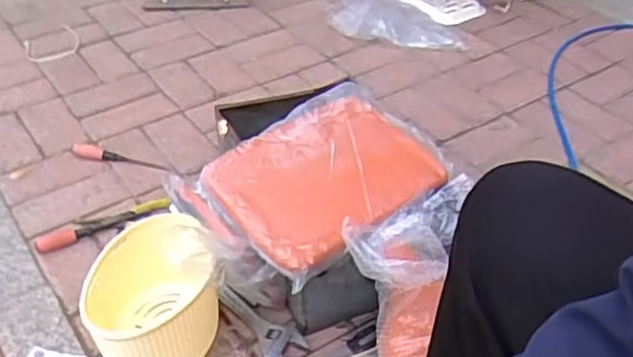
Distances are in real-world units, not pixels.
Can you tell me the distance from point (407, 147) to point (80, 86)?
84.4cm

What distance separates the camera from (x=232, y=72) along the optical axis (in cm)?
155.7

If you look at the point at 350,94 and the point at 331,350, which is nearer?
the point at 331,350

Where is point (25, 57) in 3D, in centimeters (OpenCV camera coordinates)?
(-68.3, -28.4, 156.4)

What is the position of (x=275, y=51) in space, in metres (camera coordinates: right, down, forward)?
(-0.099, -0.309, 1.624)

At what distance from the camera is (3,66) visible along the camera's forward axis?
60.41 inches

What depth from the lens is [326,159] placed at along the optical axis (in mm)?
994

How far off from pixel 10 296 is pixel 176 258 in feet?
1.199

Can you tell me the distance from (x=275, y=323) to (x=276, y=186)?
0.225 metres

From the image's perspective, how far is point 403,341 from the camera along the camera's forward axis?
2.895 feet

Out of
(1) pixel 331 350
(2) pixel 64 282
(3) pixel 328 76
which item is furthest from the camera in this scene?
(3) pixel 328 76

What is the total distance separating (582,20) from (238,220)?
1166mm

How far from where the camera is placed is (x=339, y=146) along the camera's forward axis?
3.328 feet

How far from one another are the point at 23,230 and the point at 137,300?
0.299 metres

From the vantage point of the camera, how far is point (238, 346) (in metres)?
0.993

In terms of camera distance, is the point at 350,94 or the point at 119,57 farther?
the point at 119,57

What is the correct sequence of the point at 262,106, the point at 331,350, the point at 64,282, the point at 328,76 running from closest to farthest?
1. the point at 331,350
2. the point at 64,282
3. the point at 262,106
4. the point at 328,76

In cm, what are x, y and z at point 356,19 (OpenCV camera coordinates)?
(10.0, -39.9, 166.9)

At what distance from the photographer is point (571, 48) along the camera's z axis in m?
1.572

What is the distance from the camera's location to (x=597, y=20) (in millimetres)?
1651

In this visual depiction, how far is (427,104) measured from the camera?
1433mm

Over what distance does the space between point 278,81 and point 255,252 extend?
2.317 feet

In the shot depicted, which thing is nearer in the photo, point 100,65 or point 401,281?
point 401,281
